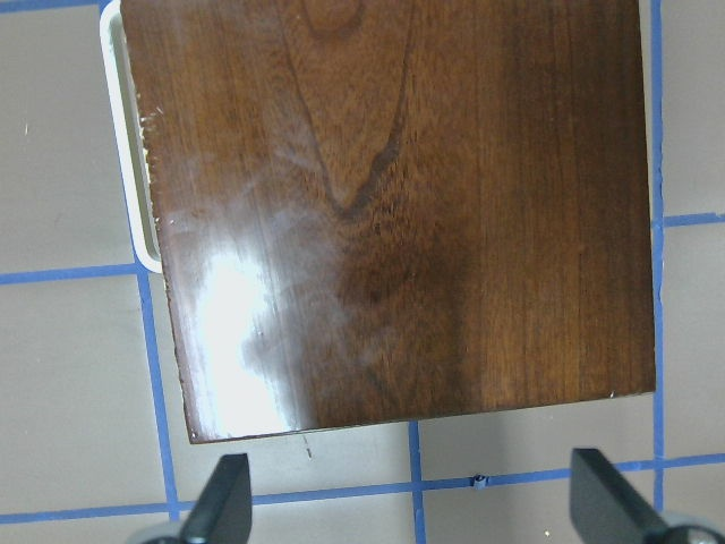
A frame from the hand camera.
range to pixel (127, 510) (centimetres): 52.1
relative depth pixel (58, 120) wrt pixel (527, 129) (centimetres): 19.7
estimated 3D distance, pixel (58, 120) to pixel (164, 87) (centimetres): 27.5
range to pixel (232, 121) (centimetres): 26.8
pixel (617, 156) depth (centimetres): 27.7
